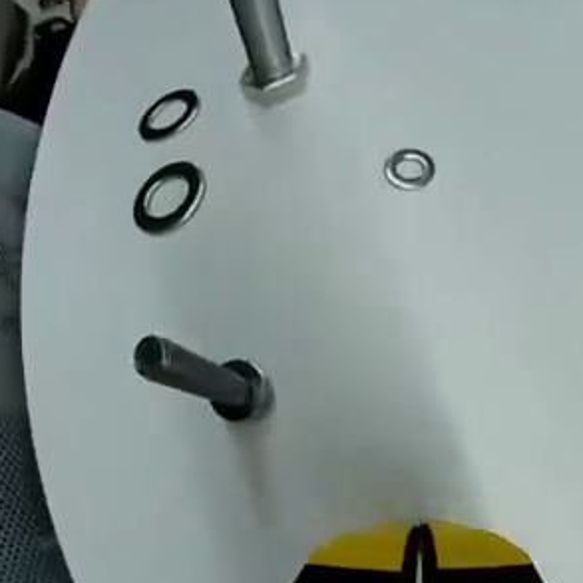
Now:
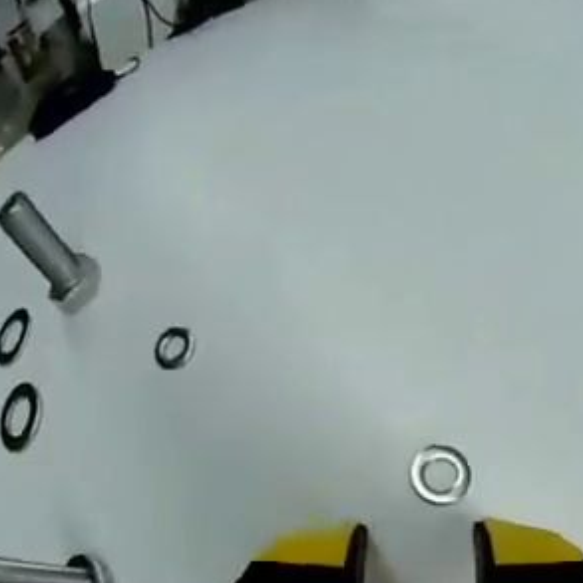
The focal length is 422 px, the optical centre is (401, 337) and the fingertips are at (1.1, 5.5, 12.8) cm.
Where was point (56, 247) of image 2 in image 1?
[276, 32]
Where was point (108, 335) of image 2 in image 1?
[316, 138]
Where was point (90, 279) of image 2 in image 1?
[300, 76]
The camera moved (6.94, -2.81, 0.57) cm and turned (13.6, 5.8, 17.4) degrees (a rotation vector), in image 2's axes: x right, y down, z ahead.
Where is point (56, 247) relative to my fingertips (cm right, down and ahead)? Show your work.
Same point in image 1: (276, 32)
Lens distortion: too large to triangulate
Estimated depth ≈ 14.9 cm
Right of the camera ≈ -16.7 cm
Down from the camera ≈ -4.3 cm
Offset = (right, down, depth) - fingertips = (-16.7, -4.3, 14.9) - (1.1, 5.5, 12.8) = (-17.8, -9.8, 2.1) cm
Would the fingertips close on that exact spot? no
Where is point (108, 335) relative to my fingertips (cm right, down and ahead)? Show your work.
Same point in image 1: (316, 138)
Lens distortion: too large to triangulate
Estimated depth ≈ 16.7 cm
Right of the camera ≈ -14.1 cm
Down from the camera ≈ -0.1 cm
Offset = (right, down, depth) - fingertips = (-14.1, -0.1, 16.7) - (1.1, 5.5, 12.8) = (-15.2, -5.6, 3.9) cm
Would the fingertips close on that exact spot? no
